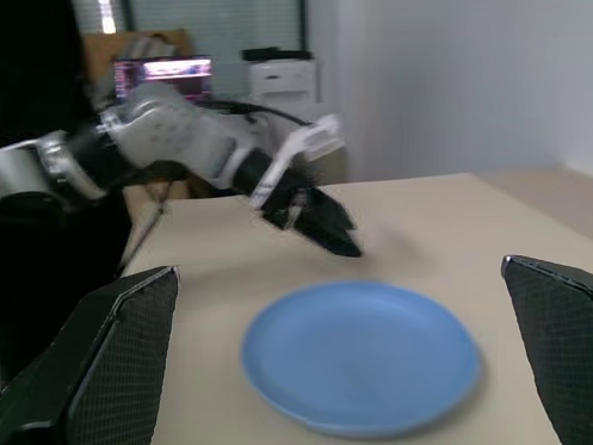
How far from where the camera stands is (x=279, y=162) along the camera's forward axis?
435 mm

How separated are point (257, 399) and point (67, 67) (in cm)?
74.0

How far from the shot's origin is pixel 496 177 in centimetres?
81.8

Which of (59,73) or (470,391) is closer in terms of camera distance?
(470,391)

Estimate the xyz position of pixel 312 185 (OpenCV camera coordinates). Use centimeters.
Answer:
(1.5, -3.4, 45.2)

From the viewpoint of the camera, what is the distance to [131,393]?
0.072 m

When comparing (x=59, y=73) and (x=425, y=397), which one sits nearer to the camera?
(x=425, y=397)

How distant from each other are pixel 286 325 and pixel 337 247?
0.346ft

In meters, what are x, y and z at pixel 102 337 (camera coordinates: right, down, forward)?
(-0.028, 0.016, 0.066)

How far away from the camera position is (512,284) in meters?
0.096

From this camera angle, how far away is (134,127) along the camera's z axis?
41.1 cm

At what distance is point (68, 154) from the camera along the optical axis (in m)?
0.419

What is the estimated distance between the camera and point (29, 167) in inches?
16.27

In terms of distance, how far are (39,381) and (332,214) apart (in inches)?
16.26

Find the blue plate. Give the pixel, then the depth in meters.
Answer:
[362, 358], 0.374 meters

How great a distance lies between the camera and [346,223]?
478 mm

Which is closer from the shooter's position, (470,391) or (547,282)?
(547,282)

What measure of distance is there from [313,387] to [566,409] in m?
0.285
